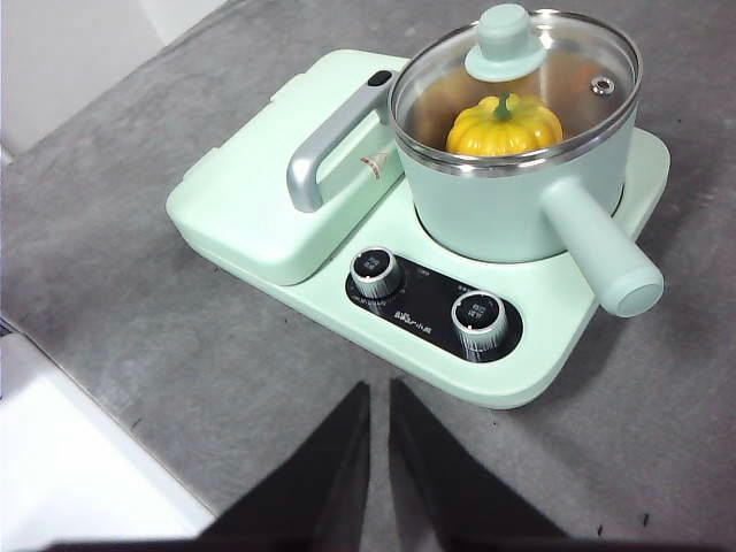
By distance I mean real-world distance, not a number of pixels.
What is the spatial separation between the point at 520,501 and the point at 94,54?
1594 mm

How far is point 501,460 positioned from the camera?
33.2 cm

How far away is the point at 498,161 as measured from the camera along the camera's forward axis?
0.955ft

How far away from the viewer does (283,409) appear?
39.5cm

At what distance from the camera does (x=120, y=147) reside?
0.713 meters

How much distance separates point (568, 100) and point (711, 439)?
0.753 feet

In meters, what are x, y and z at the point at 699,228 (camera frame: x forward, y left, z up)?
(0.401, -0.248, 0.036)

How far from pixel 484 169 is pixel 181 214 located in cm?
26.7

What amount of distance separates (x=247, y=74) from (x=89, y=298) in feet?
1.303

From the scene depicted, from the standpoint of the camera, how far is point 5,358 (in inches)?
20.09

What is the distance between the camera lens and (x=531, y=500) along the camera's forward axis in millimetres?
314

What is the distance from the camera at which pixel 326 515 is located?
0.232ft

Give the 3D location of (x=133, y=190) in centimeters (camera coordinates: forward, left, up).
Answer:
(63.8, 29.8, 10.3)

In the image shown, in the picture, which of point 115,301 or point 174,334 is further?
point 115,301

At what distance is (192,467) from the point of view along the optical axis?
15.17 inches

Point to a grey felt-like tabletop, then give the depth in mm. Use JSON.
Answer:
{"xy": [174, 346], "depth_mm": 464}

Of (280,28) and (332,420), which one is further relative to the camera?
(280,28)

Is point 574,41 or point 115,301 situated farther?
point 115,301
